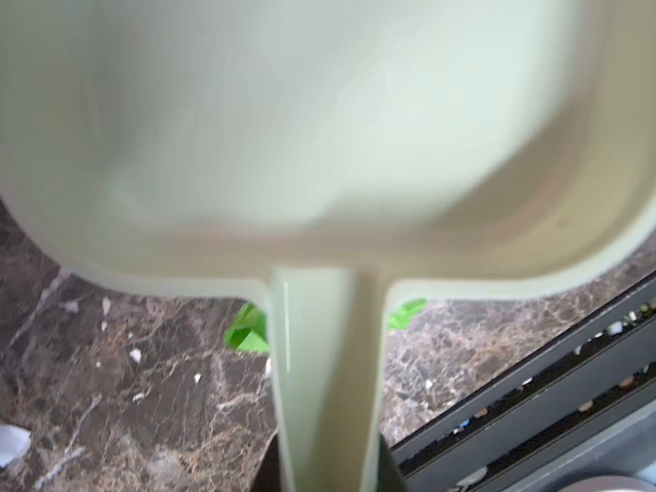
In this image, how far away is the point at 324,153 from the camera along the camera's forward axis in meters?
0.075

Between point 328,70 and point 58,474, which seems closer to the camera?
point 328,70

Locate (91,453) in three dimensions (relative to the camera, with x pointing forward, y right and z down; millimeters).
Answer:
(237, -146, 120)

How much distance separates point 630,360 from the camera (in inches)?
7.98

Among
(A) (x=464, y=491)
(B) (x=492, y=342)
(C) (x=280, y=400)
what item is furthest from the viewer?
(A) (x=464, y=491)

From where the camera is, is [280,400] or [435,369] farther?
[435,369]

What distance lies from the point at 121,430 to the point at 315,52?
0.244 meters

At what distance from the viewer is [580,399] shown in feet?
0.686

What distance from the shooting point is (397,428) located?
0.723ft

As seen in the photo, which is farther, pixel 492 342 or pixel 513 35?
pixel 492 342

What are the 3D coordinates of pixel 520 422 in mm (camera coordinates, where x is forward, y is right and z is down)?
(214, 107, 92)

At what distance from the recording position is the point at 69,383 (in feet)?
0.742

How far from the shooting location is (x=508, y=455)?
0.222 m

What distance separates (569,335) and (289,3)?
0.675 feet

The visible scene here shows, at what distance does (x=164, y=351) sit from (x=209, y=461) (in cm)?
7.1

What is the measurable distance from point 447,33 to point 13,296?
254mm

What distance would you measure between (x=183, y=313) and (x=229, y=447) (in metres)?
0.083

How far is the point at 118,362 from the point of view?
221 millimetres

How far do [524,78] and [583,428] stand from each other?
216mm

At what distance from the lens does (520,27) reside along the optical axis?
0.222 feet

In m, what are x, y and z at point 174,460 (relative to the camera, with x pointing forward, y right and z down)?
(0.235, -0.093, 0.122)

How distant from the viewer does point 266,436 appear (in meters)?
0.227

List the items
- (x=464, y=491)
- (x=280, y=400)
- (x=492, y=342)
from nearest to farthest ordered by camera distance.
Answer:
1. (x=280, y=400)
2. (x=492, y=342)
3. (x=464, y=491)
